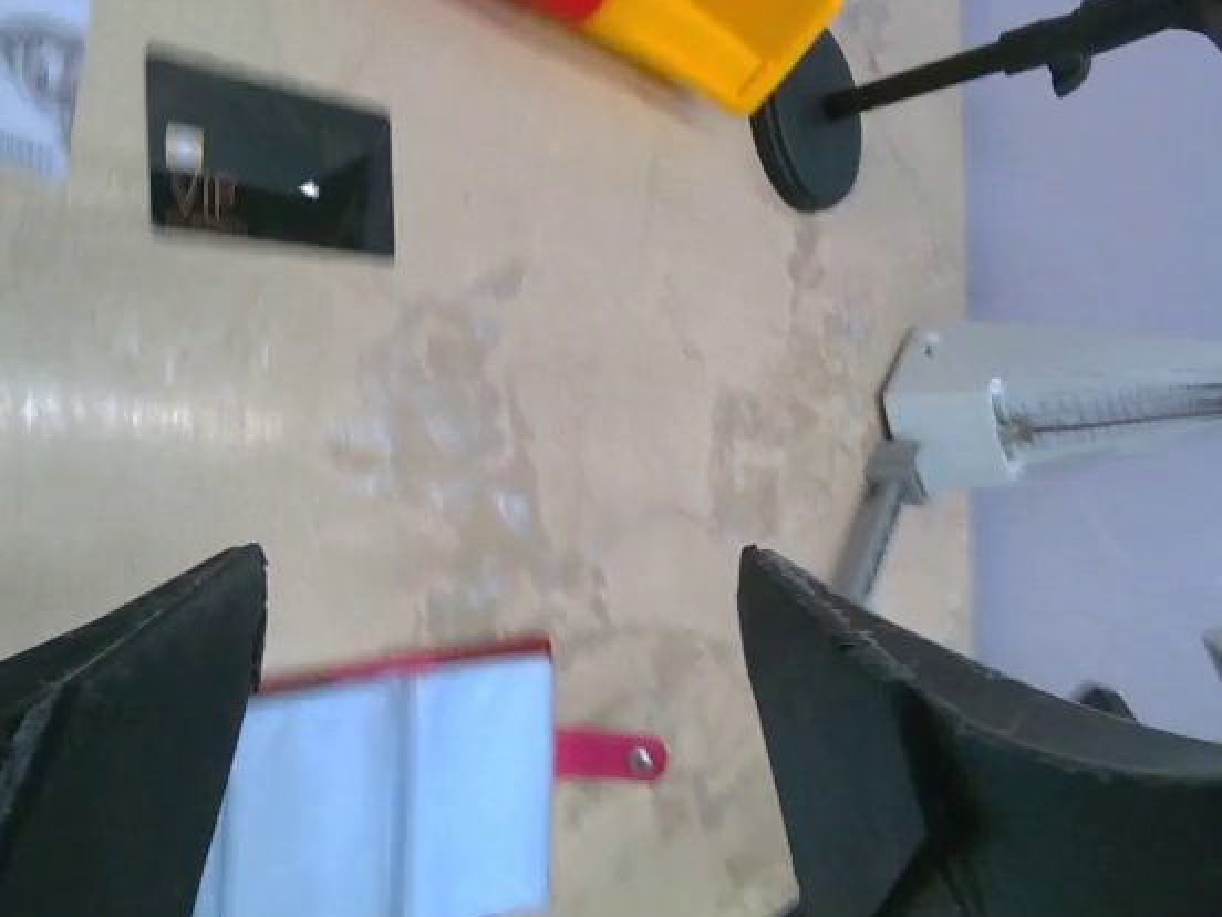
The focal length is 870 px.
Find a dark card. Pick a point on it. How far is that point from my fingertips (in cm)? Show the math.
Where the fingertips would meet: at (497, 566), depth ~ 14.8 cm
Dark card: at (253, 160), depth ~ 26.5 cm
Forward = object depth - fingertip depth = 26.5 - 14.8 = 11.7 cm
Right of the fingertips ~ -8.2 cm
Down from the fingertips ~ -10.6 cm
Straight-line distance = sqrt(forward**2 + right**2 + down**2) = sqrt(11.7**2 + (-8.2)**2 + (-10.6)**2) = 17.8 cm
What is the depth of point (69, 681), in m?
0.087
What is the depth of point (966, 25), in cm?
74.7
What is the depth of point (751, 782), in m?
0.465
